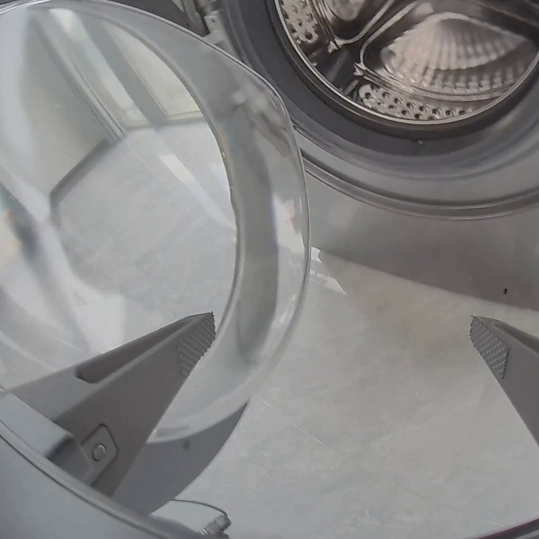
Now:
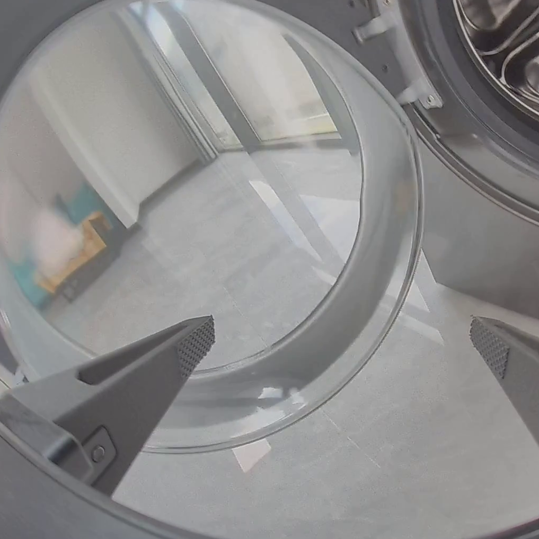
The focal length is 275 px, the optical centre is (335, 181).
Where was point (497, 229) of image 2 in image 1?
[336, 199]
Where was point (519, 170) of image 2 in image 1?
[332, 153]
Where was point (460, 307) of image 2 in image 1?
[336, 264]
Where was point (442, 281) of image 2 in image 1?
[315, 245]
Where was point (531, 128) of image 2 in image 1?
[351, 116]
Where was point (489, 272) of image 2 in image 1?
[345, 233]
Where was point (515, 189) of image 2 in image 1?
[336, 167]
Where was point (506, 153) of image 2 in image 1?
[320, 140]
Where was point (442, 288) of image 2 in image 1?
[317, 251]
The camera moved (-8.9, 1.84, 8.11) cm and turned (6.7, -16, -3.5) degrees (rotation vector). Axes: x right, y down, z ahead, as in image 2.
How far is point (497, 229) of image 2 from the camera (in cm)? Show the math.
In image 1: (336, 199)
Lens distortion: too large to triangulate
Depth ≈ 30.8 cm
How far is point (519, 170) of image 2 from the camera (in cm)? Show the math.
In image 1: (332, 153)
Lens distortion: too large to triangulate
Depth ≈ 23.5 cm
